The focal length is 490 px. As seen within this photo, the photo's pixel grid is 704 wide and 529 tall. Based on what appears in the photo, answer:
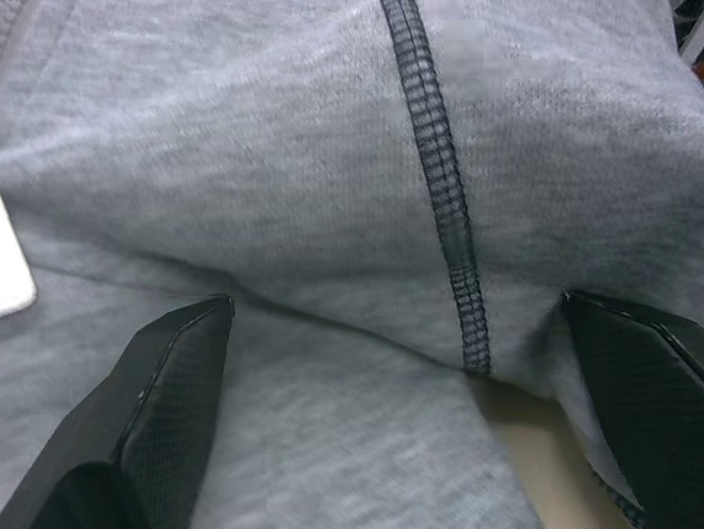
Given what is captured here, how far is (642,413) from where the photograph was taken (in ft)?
0.251

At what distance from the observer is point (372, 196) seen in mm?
81

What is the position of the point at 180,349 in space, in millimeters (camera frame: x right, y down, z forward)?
(-26, 13, 73)

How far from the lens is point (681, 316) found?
86mm

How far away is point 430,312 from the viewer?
9.3 centimetres

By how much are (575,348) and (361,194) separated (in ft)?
0.170

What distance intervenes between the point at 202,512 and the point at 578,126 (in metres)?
0.087

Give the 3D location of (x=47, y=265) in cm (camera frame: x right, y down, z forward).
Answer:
(-5.9, 0.0, 9.2)

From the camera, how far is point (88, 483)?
0.184 ft

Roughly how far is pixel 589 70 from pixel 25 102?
0.108 m

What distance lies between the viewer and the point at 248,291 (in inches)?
3.93

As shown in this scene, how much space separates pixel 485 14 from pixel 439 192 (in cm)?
3.1

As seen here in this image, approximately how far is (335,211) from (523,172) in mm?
31

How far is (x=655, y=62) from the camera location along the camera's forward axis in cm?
8.9

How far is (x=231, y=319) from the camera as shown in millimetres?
96

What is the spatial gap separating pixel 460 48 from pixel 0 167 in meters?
0.087

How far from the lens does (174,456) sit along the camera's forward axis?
0.069m

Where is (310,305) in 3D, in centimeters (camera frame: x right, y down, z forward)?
(-0.8, 0.8, 9.5)
